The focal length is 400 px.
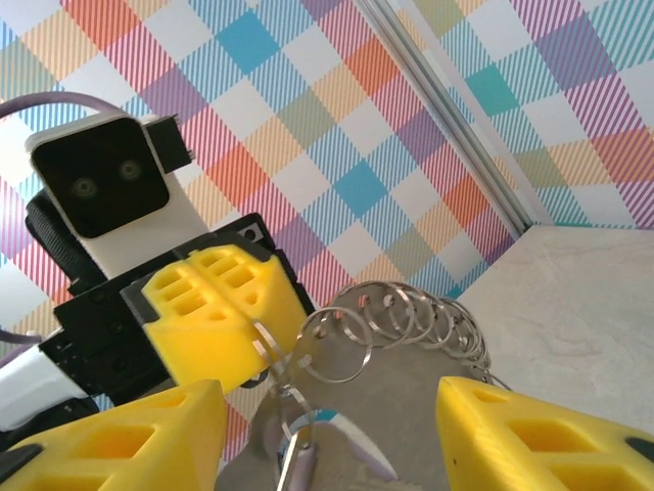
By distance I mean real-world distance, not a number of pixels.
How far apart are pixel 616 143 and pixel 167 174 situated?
0.67 metres

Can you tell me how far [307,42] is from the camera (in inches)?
30.35

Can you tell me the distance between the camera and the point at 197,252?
0.17 metres

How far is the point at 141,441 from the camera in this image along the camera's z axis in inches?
2.83

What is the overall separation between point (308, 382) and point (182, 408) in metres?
0.06

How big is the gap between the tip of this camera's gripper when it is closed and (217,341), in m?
0.04

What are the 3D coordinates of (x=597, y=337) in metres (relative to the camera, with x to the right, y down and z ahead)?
(0.367, 0.120, 0.530)

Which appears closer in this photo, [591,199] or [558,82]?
[558,82]

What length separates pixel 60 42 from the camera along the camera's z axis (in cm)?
66.9

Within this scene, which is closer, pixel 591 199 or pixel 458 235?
pixel 591 199

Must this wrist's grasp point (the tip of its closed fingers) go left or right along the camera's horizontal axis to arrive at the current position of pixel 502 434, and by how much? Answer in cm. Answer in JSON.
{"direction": "right", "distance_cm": 2.8}

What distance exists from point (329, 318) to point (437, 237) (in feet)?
2.56

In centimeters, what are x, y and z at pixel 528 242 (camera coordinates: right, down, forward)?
(42.3, -0.8, 81.7)

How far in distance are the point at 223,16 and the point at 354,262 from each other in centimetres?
52.5

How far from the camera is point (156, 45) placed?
2.320 ft

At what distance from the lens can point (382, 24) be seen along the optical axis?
0.78 metres

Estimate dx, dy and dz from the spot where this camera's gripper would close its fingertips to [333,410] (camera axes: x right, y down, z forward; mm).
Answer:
(2, 16, 32)

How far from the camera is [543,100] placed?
25.38 inches

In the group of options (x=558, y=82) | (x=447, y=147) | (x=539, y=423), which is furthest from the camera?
(x=447, y=147)

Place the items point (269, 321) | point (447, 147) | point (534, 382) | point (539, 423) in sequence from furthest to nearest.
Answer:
point (447, 147) > point (534, 382) > point (269, 321) > point (539, 423)

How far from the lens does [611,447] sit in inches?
2.36

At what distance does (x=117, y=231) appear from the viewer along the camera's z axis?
0.17m

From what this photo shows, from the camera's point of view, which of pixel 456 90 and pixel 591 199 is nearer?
pixel 591 199

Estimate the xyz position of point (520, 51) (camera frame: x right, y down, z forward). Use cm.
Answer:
(30.7, -30.2, 61.6)

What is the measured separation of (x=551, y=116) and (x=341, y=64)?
39.2 centimetres

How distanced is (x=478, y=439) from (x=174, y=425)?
5.2 centimetres

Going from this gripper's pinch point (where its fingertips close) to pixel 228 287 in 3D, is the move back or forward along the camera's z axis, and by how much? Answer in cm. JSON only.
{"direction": "forward", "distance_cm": 4.3}
